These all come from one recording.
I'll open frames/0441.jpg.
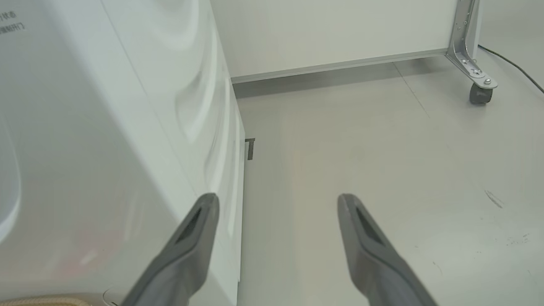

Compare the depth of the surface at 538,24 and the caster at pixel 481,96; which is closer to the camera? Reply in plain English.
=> That would be the caster at pixel 481,96.
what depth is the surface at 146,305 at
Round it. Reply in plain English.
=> It's about 6 cm away.
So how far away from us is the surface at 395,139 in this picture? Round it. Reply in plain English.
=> 63 cm or so.
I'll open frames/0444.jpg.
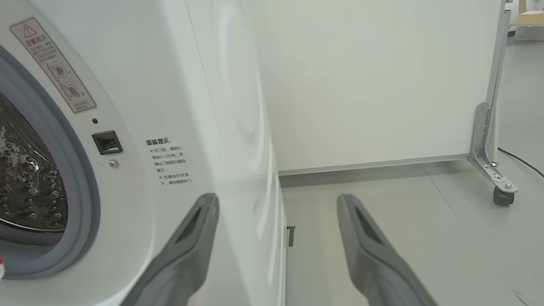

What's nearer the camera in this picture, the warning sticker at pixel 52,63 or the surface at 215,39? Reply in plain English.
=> The nearer one is the warning sticker at pixel 52,63.
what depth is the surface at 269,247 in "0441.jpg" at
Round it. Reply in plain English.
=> Approximately 47 cm.
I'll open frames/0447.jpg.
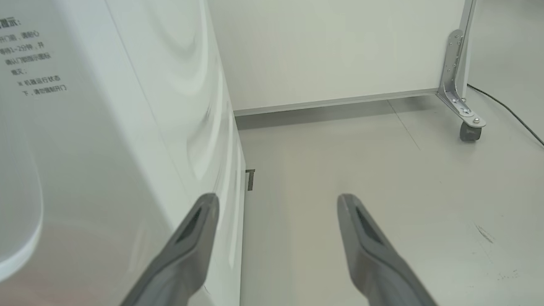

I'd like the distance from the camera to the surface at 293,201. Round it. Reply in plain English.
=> Roughly 62 cm.
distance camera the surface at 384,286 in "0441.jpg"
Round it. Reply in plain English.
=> I'd estimate 7 cm.
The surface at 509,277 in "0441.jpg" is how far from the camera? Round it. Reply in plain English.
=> Roughly 39 cm.
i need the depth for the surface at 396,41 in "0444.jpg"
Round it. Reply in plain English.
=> 72 cm.
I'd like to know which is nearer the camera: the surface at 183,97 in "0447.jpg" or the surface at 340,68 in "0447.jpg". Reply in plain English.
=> The surface at 183,97 in "0447.jpg" is in front.
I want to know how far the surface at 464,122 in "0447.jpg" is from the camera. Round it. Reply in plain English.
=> It's about 70 cm away.
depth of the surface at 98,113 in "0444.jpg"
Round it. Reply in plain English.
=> Depth: 24 cm.
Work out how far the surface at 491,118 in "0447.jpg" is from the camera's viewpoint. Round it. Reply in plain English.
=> 77 cm or so.
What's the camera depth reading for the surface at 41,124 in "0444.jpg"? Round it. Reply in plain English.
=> Estimated at 24 cm.
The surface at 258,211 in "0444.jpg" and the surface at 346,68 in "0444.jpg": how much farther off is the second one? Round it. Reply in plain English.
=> 35 cm farther.
